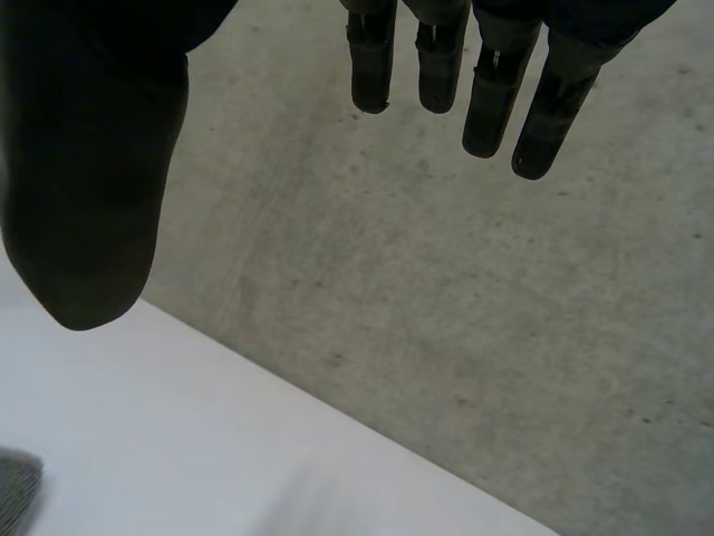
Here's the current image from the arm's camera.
What depth would a depth sensor at the camera report for the spot at pixel (701,299) (centimetres)?

59.1

What depth does the camera see the spot at pixel (557,469) at (centimetres)?

64.3

Which one is more in the foreground, the spot at pixel (607,109) or the spot at pixel (252,204)?

spot at pixel (607,109)

How far does the camera sit from the spot at pixel (521,451) (centimetres)?

65.2

How far from the camera would you say the spot at pixel (550,438) is (centimetres)?

64.3

Distance from the spot at pixel (550,438) to the spot at pixel (557,469) (centimetres)?

4.8

